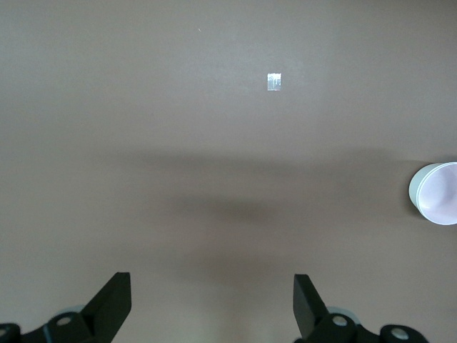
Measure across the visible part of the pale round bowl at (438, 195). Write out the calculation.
True size ≈ 11.3 cm
Opposite edges: (432, 163), (432, 222)
Size in the image = 222 - 163 = 59 px
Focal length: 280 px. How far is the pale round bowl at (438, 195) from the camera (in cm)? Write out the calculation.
Depth = focal length * true size / size in the image = 280 * 11.3 / 59 = 53.6 cm
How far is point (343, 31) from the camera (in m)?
0.477
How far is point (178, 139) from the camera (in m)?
0.533
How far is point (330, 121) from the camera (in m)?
0.518
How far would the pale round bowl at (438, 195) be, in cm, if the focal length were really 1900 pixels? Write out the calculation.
Depth = focal length * true size / size in the image = 1900 * 11.3 / 59 = 363.9 cm
